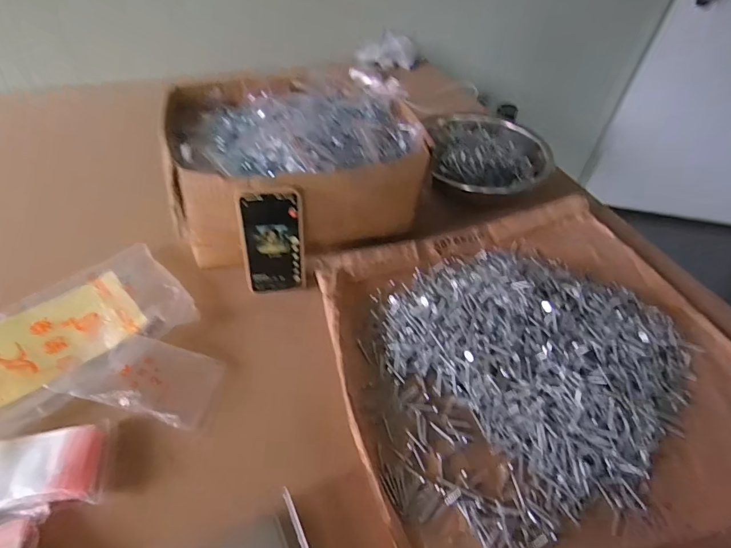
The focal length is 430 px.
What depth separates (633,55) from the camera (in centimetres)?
149.6

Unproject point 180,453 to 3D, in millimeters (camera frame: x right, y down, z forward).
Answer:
(-195, 189, 449)

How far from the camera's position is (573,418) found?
0.45 meters

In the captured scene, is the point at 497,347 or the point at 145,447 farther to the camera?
the point at 497,347

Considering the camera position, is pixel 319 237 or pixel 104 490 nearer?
pixel 104 490

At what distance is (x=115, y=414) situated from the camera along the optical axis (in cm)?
45.8

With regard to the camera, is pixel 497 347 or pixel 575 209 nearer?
pixel 497 347

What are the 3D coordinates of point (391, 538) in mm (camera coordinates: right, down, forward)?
(24, 243, 391)

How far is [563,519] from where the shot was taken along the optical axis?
41.4cm

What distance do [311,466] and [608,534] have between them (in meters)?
0.30

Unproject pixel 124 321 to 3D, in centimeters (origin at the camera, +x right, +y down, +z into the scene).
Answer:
(-30.2, 5.9, 53.4)

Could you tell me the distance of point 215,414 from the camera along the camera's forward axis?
479 mm

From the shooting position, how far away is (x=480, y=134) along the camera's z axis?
745 millimetres

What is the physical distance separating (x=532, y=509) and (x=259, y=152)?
0.51 m

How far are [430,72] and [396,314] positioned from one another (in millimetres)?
832

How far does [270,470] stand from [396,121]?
0.51 m

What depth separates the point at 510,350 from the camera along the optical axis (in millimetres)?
501

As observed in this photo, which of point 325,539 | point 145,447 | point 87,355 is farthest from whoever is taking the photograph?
point 87,355

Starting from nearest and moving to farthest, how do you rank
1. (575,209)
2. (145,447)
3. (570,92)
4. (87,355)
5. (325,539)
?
1. (325,539)
2. (145,447)
3. (87,355)
4. (575,209)
5. (570,92)

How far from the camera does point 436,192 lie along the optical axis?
828 mm

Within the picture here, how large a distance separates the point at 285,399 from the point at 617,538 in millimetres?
366

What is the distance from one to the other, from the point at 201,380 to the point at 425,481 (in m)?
0.27

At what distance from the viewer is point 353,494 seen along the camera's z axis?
41.6 cm
